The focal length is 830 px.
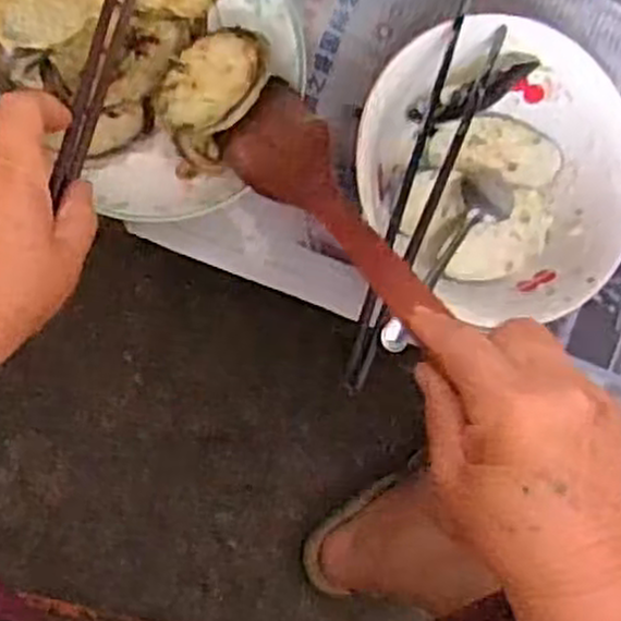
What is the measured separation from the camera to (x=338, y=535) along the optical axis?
76.6 cm

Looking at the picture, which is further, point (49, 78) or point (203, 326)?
point (203, 326)

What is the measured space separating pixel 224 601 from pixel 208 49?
0.513 m

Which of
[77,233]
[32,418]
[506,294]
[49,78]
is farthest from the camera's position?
[32,418]

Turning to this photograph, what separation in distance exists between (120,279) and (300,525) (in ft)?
0.969

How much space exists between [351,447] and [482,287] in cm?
28.0

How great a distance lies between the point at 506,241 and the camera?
595mm

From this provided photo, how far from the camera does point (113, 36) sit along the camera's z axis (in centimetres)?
48.8

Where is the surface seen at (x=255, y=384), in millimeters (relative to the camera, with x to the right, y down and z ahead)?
(-55, 73, 815)

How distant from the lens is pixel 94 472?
2.550ft

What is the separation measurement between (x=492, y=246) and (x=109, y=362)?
1.256ft

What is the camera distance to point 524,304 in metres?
0.563

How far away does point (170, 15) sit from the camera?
1.754ft

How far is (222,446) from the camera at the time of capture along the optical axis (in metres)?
0.810

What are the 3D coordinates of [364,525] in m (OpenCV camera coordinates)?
(0.049, 0.197, 0.753)

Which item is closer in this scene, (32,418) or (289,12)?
(289,12)

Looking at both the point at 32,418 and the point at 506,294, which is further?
the point at 32,418

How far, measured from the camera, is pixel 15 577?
0.733 m

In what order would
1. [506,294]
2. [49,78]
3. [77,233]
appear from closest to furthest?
[77,233] < [49,78] < [506,294]

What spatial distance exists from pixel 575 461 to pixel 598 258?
0.260 m

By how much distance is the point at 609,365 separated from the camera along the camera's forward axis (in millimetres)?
636

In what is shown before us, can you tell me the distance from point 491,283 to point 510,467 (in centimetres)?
25.6

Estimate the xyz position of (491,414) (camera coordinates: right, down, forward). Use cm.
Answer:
(7.4, 4.4, 35.0)
